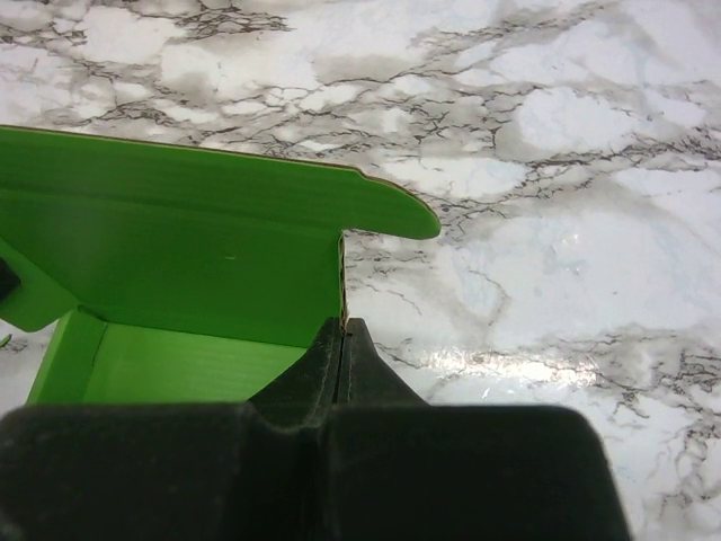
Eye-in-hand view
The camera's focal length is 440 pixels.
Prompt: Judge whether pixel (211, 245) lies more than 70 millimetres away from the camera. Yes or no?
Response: yes

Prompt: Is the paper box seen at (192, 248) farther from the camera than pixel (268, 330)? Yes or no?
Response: no

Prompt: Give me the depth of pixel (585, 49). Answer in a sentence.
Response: Measured from the camera, pixel (585, 49) is 26.0 centimetres away.

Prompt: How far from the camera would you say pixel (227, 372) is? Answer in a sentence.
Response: Relative to the camera, pixel (227, 372) sits at a depth of 20.1 centimetres.

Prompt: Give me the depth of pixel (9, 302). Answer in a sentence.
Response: The estimated depth of pixel (9, 302) from the camera is 16.0 centimetres.

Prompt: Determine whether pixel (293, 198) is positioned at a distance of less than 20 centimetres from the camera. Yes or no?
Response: yes

